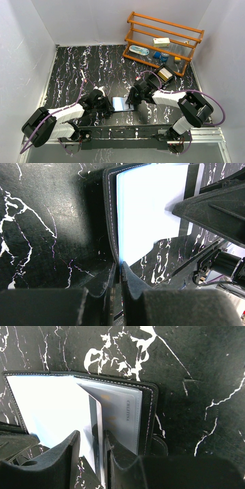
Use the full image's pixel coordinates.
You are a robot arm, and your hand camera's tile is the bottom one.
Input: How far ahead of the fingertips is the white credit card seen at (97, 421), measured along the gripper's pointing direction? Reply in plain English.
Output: Counting only the direction the gripper points, the white credit card seen at (97, 421) is ahead of the jaw tips by 0.008 m.
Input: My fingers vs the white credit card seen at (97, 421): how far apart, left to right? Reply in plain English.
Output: The side-to-side move that centers the gripper on the white credit card seen at (97, 421) is 0.006 m right.
